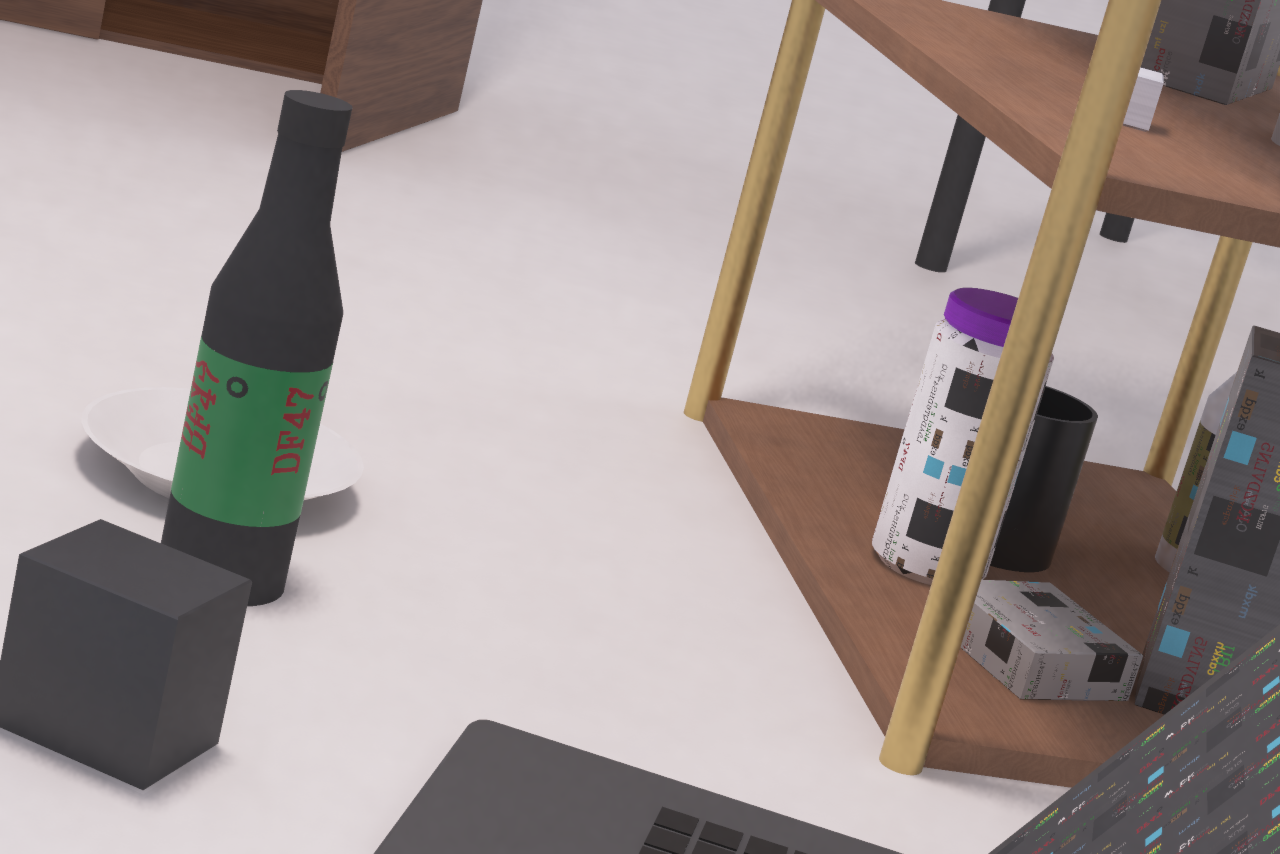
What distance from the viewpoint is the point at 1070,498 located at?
1392mm

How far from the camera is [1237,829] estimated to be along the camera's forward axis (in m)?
0.830

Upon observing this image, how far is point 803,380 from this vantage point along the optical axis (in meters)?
1.696

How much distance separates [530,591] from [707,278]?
0.700m

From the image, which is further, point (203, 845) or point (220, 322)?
point (220, 322)

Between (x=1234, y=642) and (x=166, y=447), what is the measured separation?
0.549 metres

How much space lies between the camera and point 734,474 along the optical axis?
4.824 ft

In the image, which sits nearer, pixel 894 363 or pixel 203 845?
pixel 203 845

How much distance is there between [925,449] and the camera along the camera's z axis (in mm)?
1313

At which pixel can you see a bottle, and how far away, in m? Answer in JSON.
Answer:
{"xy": [265, 363], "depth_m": 1.090}

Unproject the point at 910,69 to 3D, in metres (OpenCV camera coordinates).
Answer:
(0.140, -0.185, 1.287)

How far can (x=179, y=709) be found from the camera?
955mm

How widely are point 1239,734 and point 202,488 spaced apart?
47.1 centimetres

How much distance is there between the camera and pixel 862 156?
98.58 inches

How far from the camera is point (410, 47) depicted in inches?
80.92

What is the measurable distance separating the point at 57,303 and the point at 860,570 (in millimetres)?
506

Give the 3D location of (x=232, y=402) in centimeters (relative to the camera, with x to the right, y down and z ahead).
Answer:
(-18.0, -1.1, 109.7)

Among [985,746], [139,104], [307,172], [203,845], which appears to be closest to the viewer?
[203,845]
